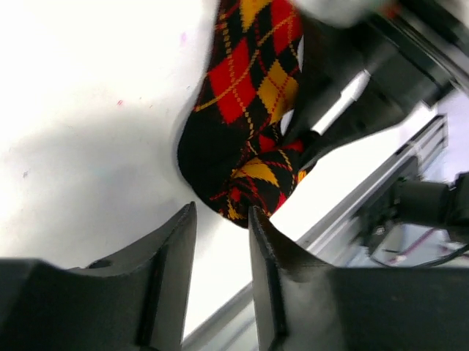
**Question:** Sideways move to line up with the argyle sock, please.
**Answer:** 7 mm right

**Question:** How far does the hand need to go straight ahead to be even with the argyle sock?
**Answer:** 46 mm

